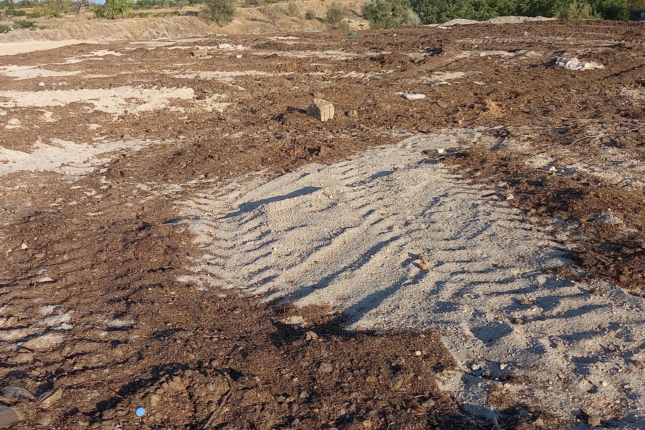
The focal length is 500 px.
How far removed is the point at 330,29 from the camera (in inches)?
1162

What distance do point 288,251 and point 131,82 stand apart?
28.8 ft

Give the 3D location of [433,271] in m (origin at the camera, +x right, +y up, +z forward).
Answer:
(1.02, -0.52, 4.62)

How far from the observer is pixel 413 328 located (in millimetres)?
3892

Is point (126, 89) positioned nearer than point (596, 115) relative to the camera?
No

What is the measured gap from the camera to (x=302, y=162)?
291 inches

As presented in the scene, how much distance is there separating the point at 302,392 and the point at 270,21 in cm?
3333

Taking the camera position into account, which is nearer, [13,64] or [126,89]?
[126,89]

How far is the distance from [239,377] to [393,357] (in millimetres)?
1076

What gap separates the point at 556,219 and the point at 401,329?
2.38m

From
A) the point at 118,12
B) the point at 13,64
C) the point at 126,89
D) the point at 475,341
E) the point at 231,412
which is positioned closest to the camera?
the point at 231,412

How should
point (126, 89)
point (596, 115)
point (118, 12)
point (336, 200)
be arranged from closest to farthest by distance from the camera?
point (336, 200)
point (596, 115)
point (126, 89)
point (118, 12)

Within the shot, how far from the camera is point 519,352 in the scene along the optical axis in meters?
3.52

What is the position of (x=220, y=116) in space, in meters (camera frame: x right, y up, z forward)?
(-2.01, 1.94, 9.91)

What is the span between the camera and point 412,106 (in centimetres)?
945

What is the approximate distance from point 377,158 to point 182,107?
4942 mm

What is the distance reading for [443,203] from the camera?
580cm

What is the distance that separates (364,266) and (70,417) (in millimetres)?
2704

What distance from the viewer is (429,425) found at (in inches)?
118

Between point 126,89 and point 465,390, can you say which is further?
point 126,89

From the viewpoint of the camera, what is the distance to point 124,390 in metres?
3.29

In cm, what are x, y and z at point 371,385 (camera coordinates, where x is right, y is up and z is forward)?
(32, -112, 330)

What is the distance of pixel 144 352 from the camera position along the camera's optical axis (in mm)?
3672
